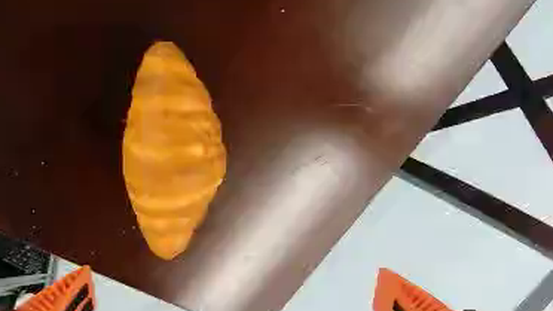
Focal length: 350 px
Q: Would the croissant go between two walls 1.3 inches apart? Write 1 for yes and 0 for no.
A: 0
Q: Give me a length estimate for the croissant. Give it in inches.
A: 5.7
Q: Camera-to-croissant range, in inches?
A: 8.3
